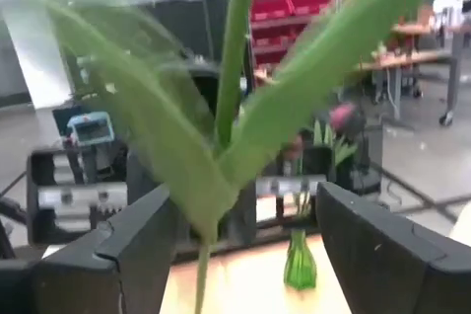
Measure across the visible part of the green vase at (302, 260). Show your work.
Real size ≈ 4.6 cm
Edges: (287, 260), (313, 260)
Apparent size = 313 − 287 = 26 px
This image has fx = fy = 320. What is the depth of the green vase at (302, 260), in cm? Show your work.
Distance = focal length × real size ÷ apparent size = 320 × 4.6 ÷ 26 = 56.6 cm
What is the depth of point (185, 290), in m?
0.604
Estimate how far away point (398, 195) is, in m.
2.277
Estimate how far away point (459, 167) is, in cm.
250.5
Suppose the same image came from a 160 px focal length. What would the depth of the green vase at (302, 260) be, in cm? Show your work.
Distance = focal length × real size ÷ apparent size = 160 × 4.6 ÷ 26 = 28.3 cm
